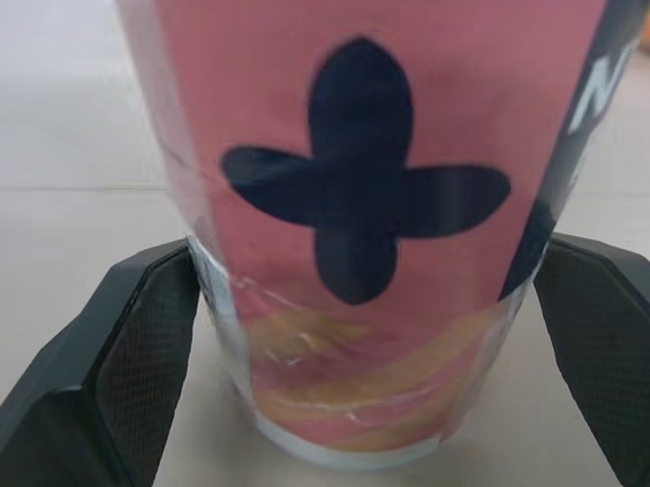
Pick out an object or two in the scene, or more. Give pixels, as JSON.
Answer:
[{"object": "tube", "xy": [361, 223]}]

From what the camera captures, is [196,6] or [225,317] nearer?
[196,6]

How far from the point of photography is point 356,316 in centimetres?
6.2

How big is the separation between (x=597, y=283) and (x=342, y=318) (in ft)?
0.136

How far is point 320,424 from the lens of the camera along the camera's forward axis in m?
0.080

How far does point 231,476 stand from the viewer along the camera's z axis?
3.42 inches

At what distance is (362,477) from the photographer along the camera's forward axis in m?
0.088

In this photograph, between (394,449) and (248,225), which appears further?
(394,449)

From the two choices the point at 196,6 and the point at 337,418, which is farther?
the point at 337,418

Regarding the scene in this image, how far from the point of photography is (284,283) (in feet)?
0.199

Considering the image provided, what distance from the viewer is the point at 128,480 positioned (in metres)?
0.063

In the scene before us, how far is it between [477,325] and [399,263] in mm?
21

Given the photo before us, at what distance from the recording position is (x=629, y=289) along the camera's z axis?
66mm

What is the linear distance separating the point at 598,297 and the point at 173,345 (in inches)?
2.75

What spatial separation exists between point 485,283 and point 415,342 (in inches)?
0.52

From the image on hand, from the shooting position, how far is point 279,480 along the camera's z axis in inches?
3.44

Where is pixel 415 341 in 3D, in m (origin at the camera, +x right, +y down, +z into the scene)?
(0.013, 0.014, 0.065)

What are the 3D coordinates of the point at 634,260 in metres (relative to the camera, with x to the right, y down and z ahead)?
(0.049, 0.003, 0.071)
